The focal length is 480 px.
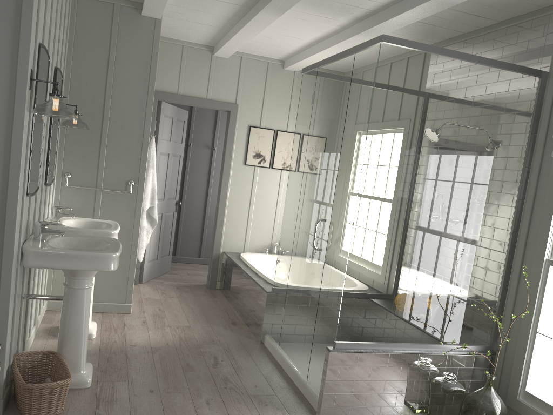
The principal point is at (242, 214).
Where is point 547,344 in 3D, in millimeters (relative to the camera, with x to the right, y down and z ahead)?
(1857, 790, 2915)

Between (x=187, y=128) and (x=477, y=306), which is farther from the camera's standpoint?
(x=187, y=128)

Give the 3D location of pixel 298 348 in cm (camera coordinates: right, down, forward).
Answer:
(40, 98, 350)

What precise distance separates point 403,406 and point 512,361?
2.55ft

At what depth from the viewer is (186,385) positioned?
320cm

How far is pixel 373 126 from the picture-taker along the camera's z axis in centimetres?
284

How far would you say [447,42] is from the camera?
4.04 meters

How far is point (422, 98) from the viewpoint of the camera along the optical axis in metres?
2.90

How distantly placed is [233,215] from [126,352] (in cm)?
245

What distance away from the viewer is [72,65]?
4.08m

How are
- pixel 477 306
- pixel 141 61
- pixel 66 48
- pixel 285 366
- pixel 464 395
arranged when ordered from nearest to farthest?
pixel 464 395, pixel 477 306, pixel 285 366, pixel 66 48, pixel 141 61

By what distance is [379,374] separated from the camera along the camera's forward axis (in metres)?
3.04

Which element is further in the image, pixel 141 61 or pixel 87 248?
pixel 141 61

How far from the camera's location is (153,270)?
5802 millimetres

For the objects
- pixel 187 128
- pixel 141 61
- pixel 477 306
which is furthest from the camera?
pixel 187 128

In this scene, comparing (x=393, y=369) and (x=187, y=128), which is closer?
(x=393, y=369)

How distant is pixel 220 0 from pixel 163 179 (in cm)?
241

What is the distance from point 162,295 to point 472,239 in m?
3.22

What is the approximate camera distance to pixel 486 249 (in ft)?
10.4

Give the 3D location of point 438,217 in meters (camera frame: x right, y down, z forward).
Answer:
(1.25, 0.02, 3.05)

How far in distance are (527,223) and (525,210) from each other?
0.09 m

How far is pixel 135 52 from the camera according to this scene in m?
4.19

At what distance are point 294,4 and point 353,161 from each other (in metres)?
1.29
